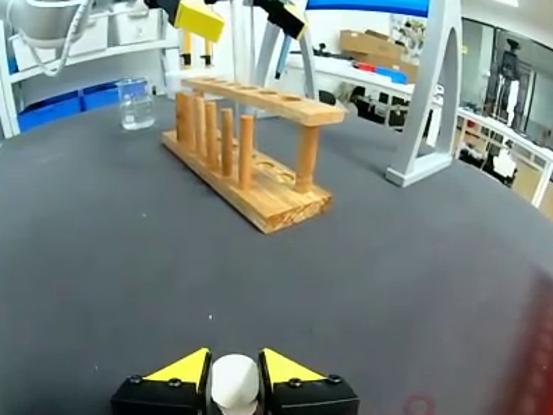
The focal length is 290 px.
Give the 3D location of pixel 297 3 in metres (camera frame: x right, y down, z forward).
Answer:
(0.041, -0.301, 0.356)

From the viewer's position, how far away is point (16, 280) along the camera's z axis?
0.479ft

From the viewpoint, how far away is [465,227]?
246mm

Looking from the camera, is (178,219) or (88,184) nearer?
(178,219)

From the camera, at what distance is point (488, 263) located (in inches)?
7.95

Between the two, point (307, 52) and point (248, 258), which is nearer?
point (248, 258)

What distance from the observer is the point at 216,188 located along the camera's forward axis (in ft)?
0.847

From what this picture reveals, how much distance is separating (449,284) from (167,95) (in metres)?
0.710

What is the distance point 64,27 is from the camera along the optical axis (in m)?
0.269

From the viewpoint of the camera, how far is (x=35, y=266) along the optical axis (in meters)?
0.161

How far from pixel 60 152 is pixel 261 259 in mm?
389

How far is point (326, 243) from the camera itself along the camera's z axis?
21.0 cm

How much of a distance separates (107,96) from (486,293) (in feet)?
6.106

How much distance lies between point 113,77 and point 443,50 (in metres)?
2.374

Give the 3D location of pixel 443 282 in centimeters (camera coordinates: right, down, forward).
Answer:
(12.1, 4.8, 18.1)

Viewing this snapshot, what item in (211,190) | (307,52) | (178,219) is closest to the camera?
(178,219)

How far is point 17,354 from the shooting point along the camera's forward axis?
10.1 cm

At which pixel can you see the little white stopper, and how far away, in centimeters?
(234,393), 8.0 centimeters

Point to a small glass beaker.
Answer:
[137, 103]
